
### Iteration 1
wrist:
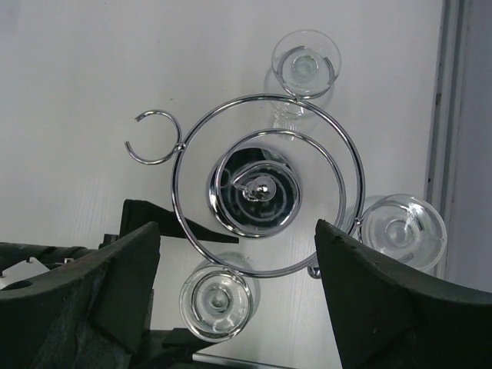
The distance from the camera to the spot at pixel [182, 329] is 288 mm.
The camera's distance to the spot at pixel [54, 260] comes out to 239 mm.
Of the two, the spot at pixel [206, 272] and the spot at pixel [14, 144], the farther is the spot at pixel [14, 144].

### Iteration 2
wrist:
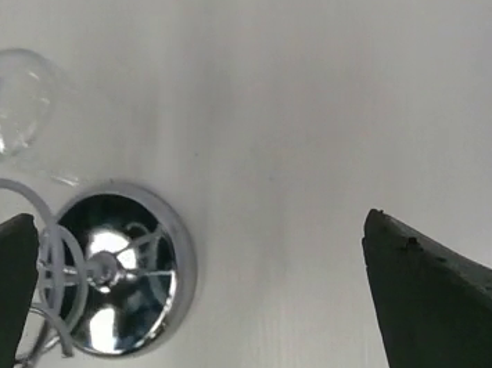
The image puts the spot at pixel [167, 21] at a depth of 482 mm.

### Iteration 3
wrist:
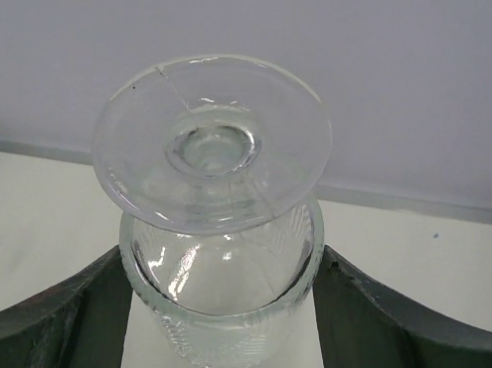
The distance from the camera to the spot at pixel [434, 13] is 349 mm.
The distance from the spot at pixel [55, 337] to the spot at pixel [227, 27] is 394 mm.
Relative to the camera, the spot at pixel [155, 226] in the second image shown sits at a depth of 449 mm.

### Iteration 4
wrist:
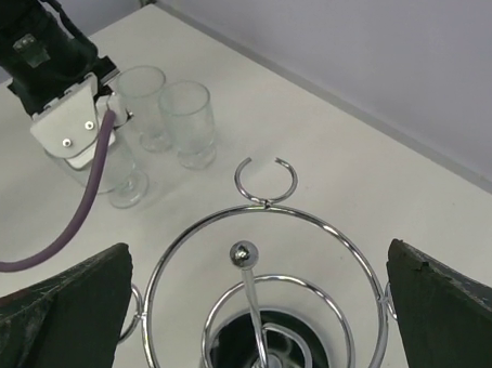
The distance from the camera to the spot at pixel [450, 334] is 96 mm.
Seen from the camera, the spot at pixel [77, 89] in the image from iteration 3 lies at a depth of 555 mm.
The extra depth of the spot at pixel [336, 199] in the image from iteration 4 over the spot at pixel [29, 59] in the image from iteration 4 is 249 mm.
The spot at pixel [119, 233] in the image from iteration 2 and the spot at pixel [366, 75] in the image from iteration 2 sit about 238 mm from each other.
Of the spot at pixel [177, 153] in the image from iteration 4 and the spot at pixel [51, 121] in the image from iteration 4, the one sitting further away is the spot at pixel [177, 153] in the image from iteration 4.
